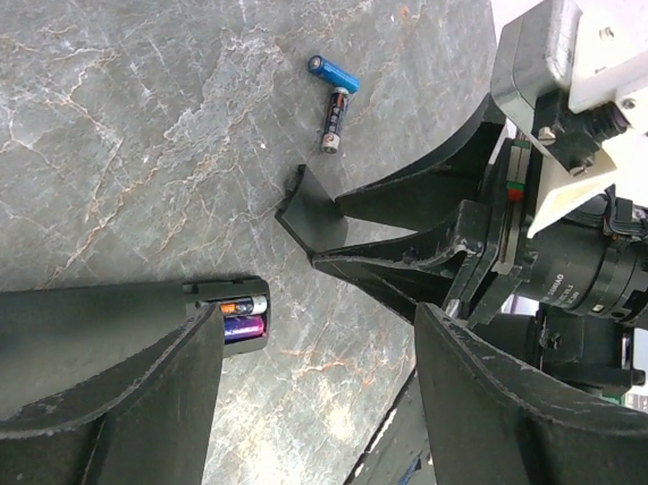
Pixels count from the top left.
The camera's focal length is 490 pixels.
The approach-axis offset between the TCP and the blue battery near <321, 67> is 18.5 centimetres.
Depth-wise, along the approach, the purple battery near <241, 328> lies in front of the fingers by 3.9 centimetres.
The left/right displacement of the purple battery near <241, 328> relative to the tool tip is 3.7 centimetres to the left.
